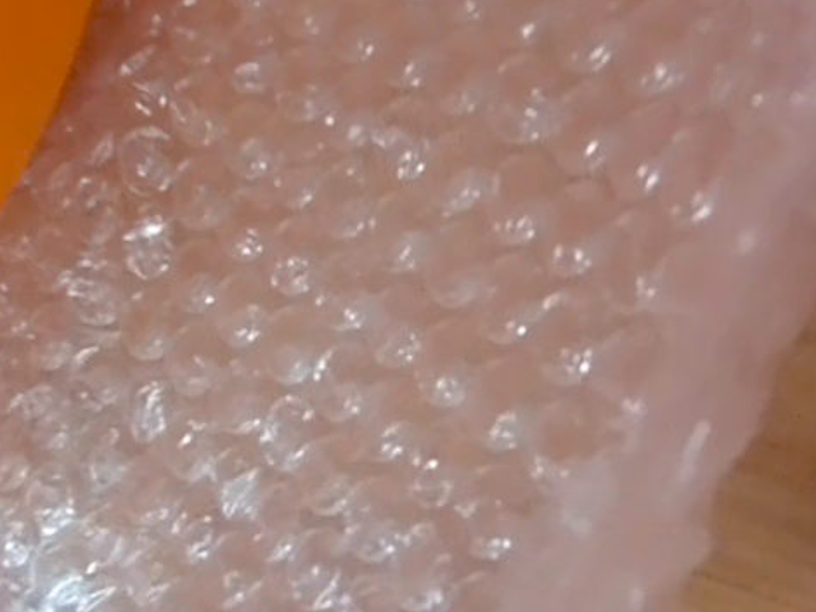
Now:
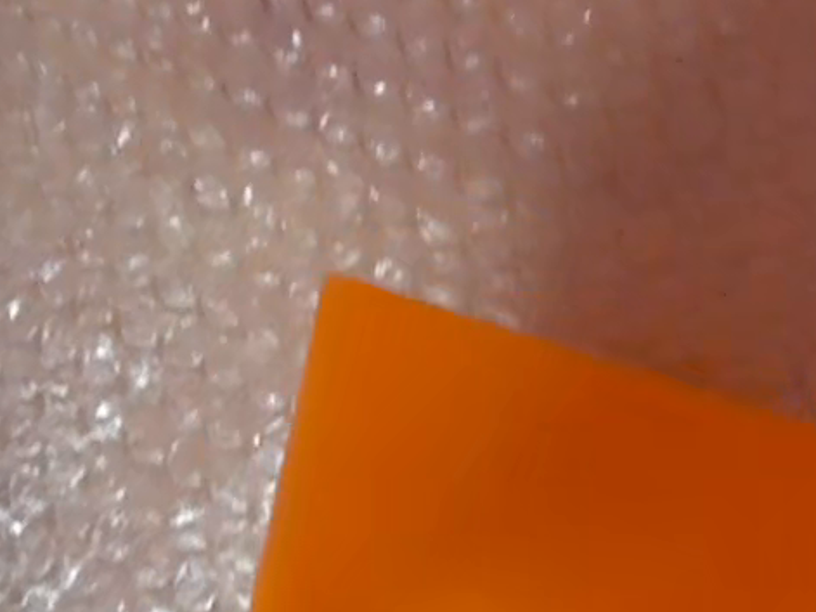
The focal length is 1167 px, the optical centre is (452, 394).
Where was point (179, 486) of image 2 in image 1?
out of view
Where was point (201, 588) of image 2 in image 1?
out of view
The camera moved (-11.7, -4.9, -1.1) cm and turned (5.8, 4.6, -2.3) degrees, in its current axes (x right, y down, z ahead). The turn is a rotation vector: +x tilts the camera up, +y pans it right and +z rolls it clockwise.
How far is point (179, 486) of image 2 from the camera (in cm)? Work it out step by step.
Match in image 1: out of view, so can't triangulate
Estimated depth ~ 22.1 cm
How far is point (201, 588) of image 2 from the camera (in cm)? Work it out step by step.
Match in image 1: out of view, so can't triangulate
Estimated depth ~ 21.7 cm
